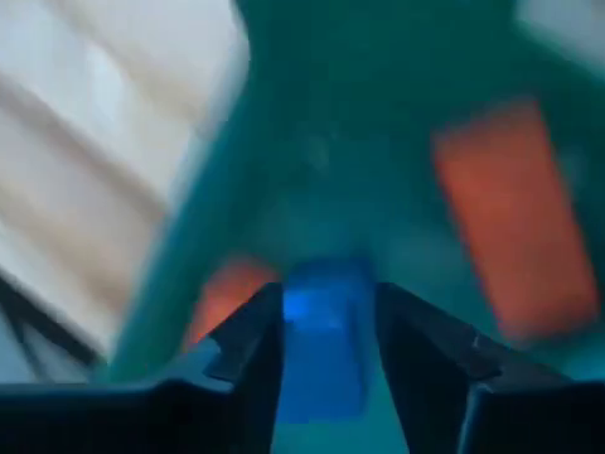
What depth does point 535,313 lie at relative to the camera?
5.04 inches

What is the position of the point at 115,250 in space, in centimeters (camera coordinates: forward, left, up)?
(19.5, 8.9, -1.1)

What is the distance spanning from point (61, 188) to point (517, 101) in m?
0.19

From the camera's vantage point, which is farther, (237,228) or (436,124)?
(237,228)

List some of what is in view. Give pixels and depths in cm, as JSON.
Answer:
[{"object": "blue block", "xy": [322, 331], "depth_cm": 11.1}]

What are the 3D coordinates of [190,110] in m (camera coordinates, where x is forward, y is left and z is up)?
(0.165, 0.045, 0.047)

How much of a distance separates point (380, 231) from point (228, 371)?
0.356 feet

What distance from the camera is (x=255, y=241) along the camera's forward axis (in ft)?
0.56

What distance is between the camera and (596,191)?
13.9 cm

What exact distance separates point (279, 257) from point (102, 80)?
0.342 feet

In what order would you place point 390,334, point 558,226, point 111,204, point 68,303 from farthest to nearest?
point 68,303 > point 111,204 > point 558,226 > point 390,334

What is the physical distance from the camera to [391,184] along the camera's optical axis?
0.15m

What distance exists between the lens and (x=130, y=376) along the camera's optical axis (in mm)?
155

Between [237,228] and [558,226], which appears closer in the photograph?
[558,226]

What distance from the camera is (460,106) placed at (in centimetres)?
14.1

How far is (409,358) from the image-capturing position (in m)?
0.08

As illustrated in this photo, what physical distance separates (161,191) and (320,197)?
7.1 centimetres

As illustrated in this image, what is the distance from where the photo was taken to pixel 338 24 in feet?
0.46
